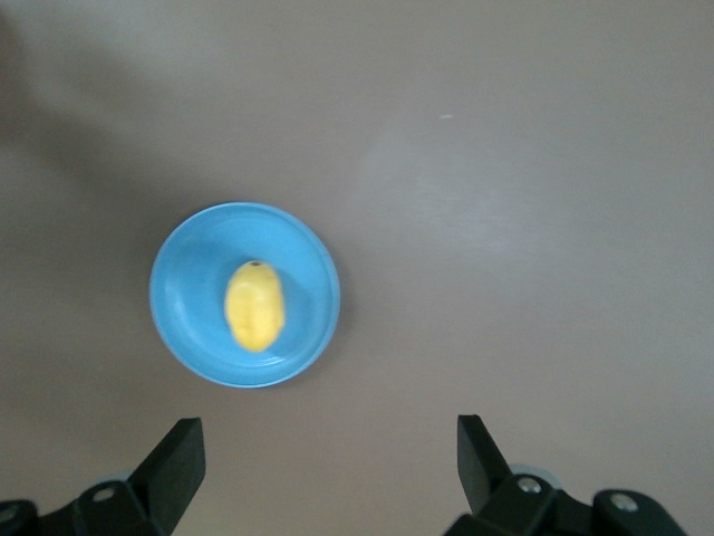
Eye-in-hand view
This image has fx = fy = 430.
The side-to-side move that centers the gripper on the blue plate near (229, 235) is 0.124 m to the left.
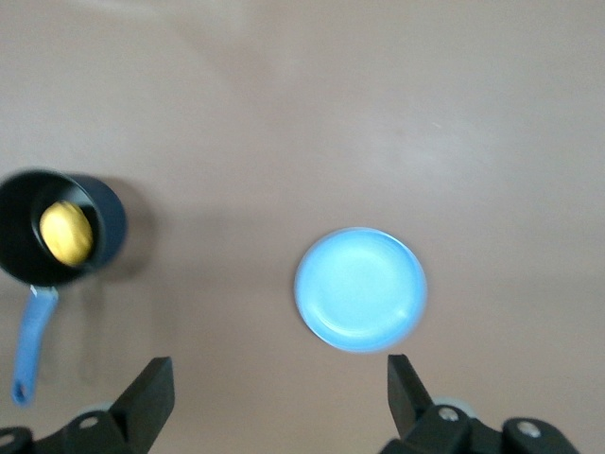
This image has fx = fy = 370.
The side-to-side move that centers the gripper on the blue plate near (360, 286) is 0.104 m to the right.
